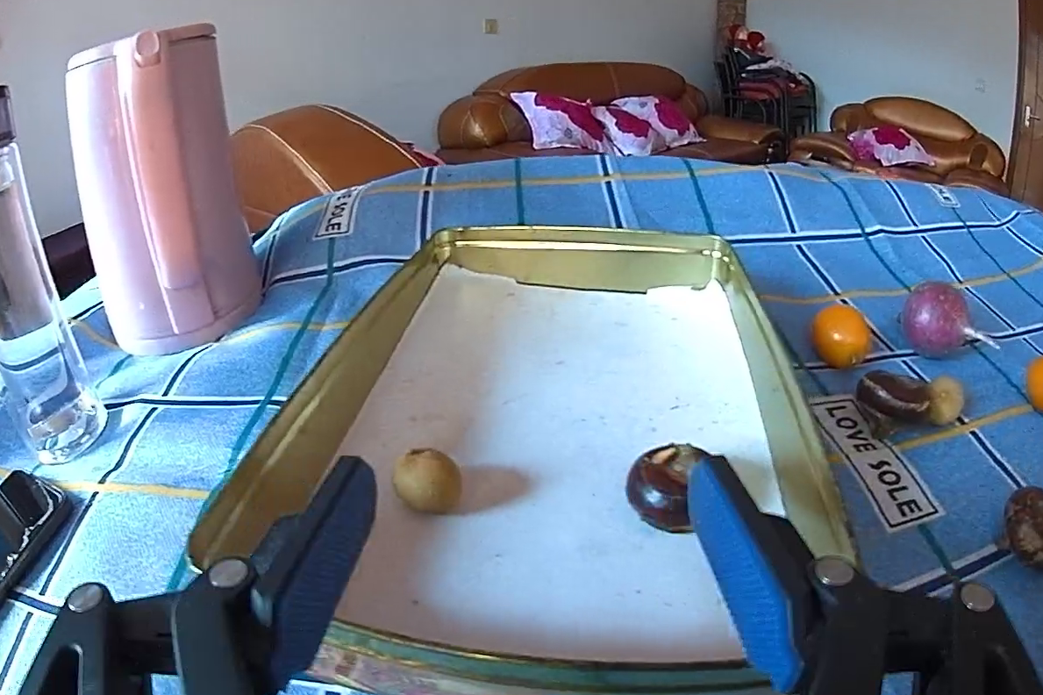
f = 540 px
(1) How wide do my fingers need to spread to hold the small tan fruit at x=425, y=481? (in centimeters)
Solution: Approximately 2.6 centimeters
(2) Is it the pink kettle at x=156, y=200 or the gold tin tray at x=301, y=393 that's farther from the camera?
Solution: The pink kettle
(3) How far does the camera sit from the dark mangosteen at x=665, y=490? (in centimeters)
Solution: Approximately 17.8 centimeters
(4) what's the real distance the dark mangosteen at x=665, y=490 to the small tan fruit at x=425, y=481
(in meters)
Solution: Approximately 0.087 meters
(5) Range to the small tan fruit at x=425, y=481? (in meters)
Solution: Approximately 0.190 meters
